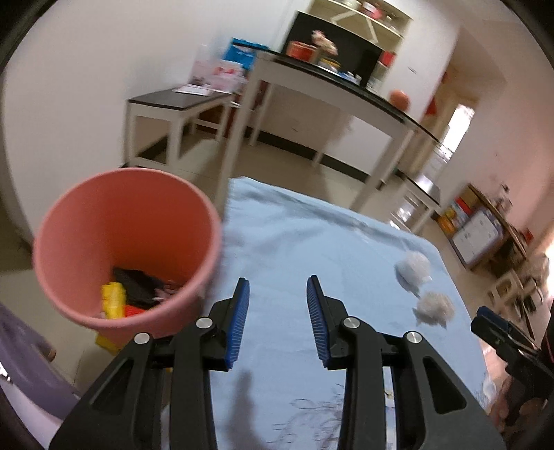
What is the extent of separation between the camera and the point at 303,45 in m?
1.08

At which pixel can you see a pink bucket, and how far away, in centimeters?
[128,222], 26.9 centimeters

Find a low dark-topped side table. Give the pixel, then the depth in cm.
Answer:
(173, 107), 70.8 cm

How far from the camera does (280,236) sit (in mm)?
291

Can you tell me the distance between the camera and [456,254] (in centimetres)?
188.6

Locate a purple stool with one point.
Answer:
[24,363]

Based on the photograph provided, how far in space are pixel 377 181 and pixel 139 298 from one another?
0.91 meters

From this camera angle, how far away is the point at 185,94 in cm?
88.9

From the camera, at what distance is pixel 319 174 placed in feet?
5.84

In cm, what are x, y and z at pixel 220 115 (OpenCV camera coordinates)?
(-47.7, -93.0, 154.2)

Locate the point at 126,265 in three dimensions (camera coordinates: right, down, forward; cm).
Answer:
(-27.6, 6.7, 31.2)

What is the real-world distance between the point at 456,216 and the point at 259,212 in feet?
9.27

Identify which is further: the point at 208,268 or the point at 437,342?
the point at 437,342

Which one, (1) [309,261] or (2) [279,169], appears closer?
(1) [309,261]

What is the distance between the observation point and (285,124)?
1771 millimetres

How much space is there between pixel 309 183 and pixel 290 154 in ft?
1.52

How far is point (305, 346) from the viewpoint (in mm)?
192

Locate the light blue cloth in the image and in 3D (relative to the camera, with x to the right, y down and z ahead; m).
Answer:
(312, 249), at (0.049, 0.031, 0.304)

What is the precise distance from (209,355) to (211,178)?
49.11 inches

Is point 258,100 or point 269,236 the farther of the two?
point 258,100

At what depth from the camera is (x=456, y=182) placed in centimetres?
200.1

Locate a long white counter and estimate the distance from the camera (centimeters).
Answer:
[329,83], 59.3 centimeters
